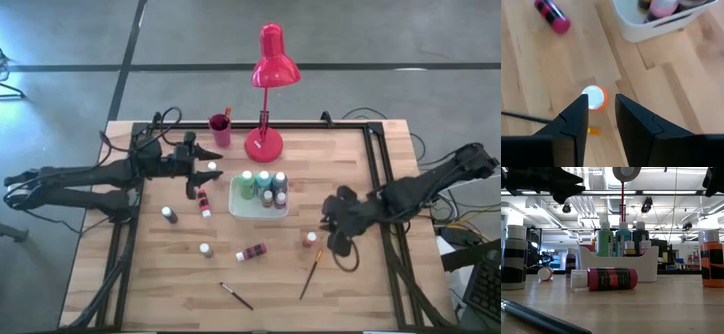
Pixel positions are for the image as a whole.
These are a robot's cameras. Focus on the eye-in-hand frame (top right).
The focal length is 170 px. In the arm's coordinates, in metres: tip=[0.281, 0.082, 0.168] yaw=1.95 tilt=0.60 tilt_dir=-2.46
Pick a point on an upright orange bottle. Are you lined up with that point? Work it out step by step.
Upright orange bottle: at (595, 97)
Where the gripper would land if lowered vertically: (616, 106)
Offset right in the image ≈ -0.019 m
Offset up in the image ≈ 0.009 m
Image right, in the arm's axes = (cos(yaw), sin(yaw)) = (cos(1.95), sin(1.95)) = (-0.370, 0.929)
Image up, in the arm's axes = (-sin(yaw), cos(yaw)) = (-0.929, -0.370)
Move = offset right × image right + offset up × image up = -0.019 × (-0.370, 0.929) + 0.009 × (-0.929, -0.370) = (-0.001, -0.021) m
Target = tip + move = (0.281, 0.082) + (-0.001, -0.021) = (0.280, 0.061) m
Distance to move = √((-0.001)² + (-0.021)²) = 0.021 m
Lined up (within 0.02 m)? 0.021 ≥ 0.02, so no
